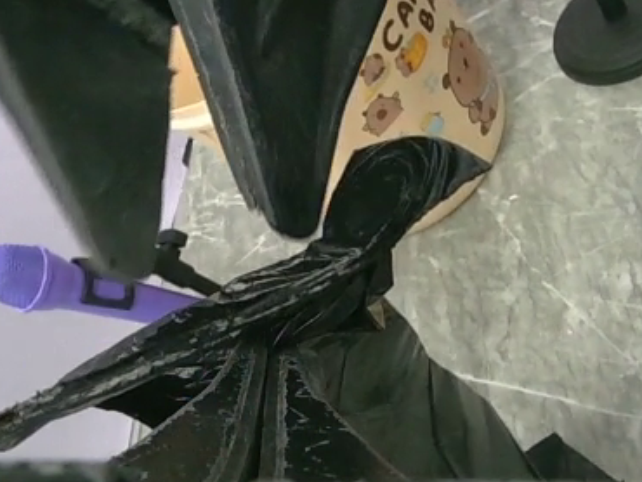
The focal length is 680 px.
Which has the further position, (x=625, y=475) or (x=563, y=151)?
(x=563, y=151)

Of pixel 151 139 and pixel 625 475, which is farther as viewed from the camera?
pixel 625 475

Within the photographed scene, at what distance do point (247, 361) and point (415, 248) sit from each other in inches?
19.26

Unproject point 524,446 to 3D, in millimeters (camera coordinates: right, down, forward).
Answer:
(142, 143, 469)

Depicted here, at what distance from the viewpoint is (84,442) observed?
712mm

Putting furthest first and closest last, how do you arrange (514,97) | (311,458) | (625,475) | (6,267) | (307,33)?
(514,97)
(6,267)
(625,475)
(307,33)
(311,458)

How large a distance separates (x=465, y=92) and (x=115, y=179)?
0.41 metres

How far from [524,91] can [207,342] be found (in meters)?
0.54

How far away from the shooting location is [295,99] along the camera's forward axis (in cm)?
13.1

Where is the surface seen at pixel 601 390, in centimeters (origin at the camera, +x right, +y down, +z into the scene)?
(18.8, 10.1, 45.5)

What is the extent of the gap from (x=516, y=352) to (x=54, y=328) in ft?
1.57

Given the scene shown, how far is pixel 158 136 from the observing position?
0.18 m

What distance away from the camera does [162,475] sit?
74mm

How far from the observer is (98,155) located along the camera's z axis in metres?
0.16

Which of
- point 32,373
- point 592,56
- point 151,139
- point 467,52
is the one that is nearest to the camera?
point 151,139

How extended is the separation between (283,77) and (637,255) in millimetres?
422

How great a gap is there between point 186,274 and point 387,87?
243 millimetres

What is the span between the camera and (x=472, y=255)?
1.852ft

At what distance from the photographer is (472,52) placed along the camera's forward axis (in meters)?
0.54

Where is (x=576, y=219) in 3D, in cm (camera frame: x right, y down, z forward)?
(19.4, -1.6, 52.1)

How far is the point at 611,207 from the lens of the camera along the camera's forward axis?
1.670 ft

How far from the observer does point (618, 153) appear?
1.721ft

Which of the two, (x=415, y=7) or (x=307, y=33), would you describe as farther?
(x=415, y=7)
